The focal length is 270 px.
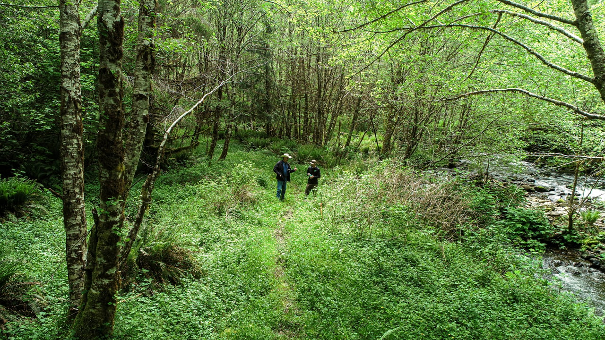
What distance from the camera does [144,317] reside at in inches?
150

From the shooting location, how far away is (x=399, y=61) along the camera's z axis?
9109 mm

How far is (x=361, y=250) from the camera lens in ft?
21.1

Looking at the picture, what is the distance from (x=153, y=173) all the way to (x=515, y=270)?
7519 mm

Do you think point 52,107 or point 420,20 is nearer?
point 420,20

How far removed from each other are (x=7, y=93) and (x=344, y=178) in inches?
361

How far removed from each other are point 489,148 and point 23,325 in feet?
46.2

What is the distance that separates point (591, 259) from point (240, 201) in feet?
36.4

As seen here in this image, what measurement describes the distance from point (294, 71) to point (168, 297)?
58.5 ft

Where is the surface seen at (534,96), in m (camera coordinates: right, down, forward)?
(3.19, -1.01, 3.72)

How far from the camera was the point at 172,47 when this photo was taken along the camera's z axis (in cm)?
510

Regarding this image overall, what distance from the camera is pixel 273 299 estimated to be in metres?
4.85

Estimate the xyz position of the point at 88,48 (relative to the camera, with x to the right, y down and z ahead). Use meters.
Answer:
(-6.65, -3.76, 8.38)

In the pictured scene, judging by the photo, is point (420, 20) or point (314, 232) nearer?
point (420, 20)

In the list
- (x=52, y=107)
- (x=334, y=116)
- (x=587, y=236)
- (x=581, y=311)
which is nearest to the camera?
(x=581, y=311)

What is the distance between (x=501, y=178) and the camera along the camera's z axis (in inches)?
565

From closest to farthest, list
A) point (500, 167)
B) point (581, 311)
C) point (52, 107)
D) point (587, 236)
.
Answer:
point (581, 311) < point (52, 107) < point (587, 236) < point (500, 167)

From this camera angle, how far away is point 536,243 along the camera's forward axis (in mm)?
7621

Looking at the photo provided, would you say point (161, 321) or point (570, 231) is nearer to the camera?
point (161, 321)

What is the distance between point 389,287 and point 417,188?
455cm

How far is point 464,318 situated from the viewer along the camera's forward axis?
4.52 m

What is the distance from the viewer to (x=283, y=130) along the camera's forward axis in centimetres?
2236

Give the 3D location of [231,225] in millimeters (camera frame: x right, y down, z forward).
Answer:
(-1921, 1497, 7348)
